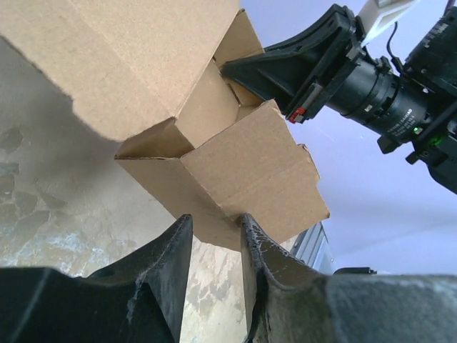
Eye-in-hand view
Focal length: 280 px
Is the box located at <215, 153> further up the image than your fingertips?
Yes.
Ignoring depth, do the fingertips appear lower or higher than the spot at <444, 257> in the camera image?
Higher.
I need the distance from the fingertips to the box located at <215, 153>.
About 0.038 metres.
